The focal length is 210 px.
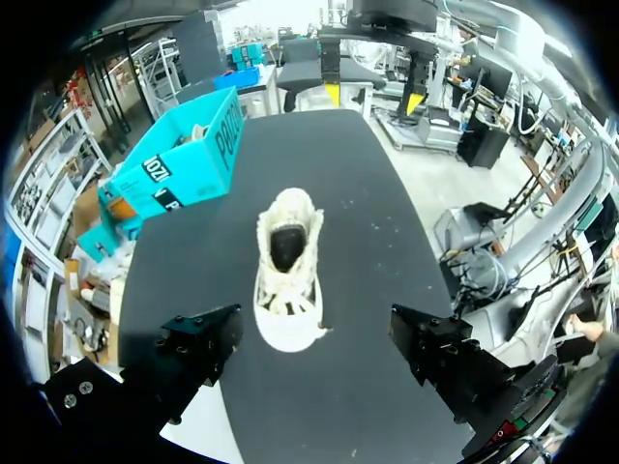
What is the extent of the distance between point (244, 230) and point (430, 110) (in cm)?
195.2

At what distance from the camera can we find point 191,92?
101.2 centimetres

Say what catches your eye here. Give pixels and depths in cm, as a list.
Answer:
- shoebox (179, 164): 32.9 cm
- shoe (288, 266): 26.3 cm

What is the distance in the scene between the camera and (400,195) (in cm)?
41.3

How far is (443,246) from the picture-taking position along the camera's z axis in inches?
39.50

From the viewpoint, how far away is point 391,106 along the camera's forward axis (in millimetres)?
2204

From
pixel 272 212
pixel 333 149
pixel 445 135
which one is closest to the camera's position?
pixel 272 212

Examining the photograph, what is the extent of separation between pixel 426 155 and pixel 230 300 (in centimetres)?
203.1

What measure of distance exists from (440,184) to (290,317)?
1721 mm

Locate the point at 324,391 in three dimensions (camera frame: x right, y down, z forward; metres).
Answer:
(0.013, 0.218, 0.231)

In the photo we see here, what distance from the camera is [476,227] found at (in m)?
0.850

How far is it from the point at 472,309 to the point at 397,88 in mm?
3017

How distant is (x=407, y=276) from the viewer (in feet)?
1.040

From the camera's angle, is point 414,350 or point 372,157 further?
point 372,157

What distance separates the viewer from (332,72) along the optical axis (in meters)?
0.170

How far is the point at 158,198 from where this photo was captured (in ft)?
1.239

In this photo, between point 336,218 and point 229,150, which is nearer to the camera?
point 336,218

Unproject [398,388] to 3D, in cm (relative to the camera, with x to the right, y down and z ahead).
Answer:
(12.4, 22.3, 22.3)
